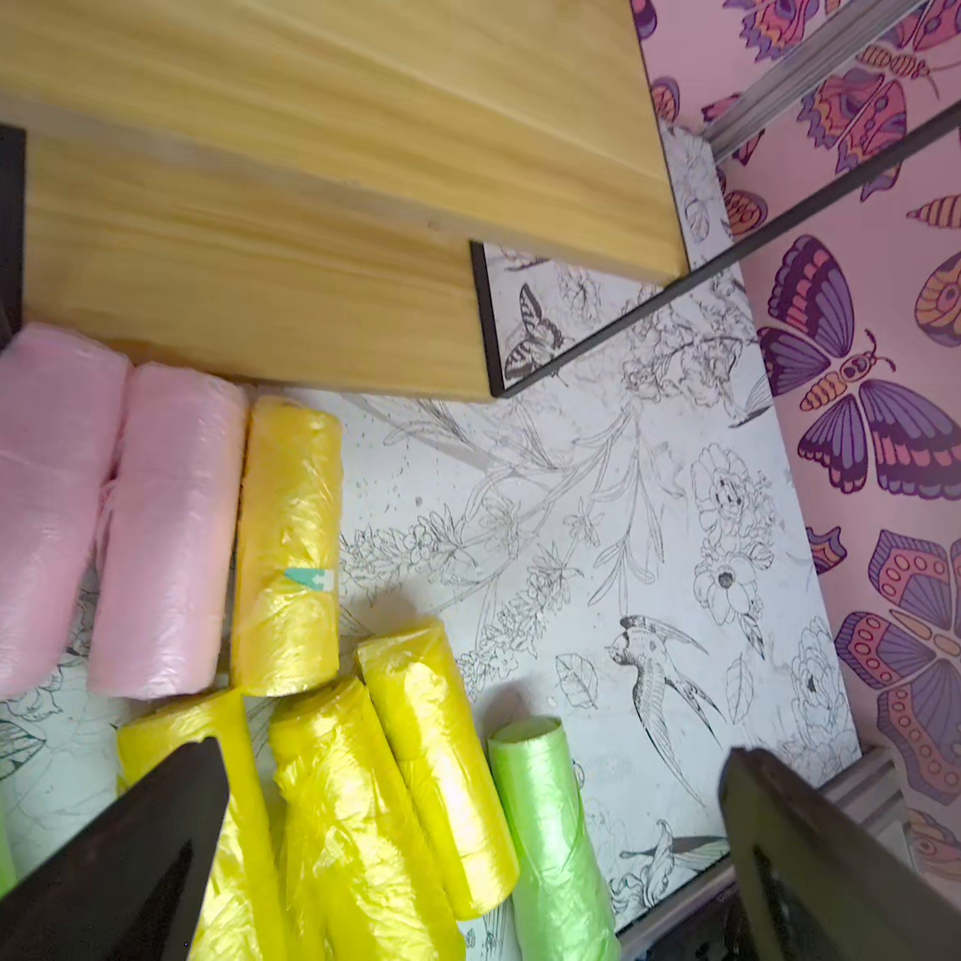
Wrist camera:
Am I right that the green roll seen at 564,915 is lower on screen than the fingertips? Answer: Yes.
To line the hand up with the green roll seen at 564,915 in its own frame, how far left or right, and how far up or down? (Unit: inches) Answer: 1.9 inches right, 10.2 inches down.
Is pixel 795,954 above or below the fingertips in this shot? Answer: Below.
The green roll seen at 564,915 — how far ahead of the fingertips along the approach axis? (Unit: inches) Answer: 4.1 inches.
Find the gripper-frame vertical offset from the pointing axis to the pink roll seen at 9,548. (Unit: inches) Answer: 1.3 inches down.
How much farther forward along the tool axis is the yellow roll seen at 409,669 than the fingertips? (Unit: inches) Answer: 5.9 inches.
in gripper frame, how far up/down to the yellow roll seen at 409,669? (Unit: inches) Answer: 5.1 inches down.
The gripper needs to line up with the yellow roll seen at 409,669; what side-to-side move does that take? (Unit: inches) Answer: 1.4 inches left.
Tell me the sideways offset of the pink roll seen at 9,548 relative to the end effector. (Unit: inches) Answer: 7.3 inches left.
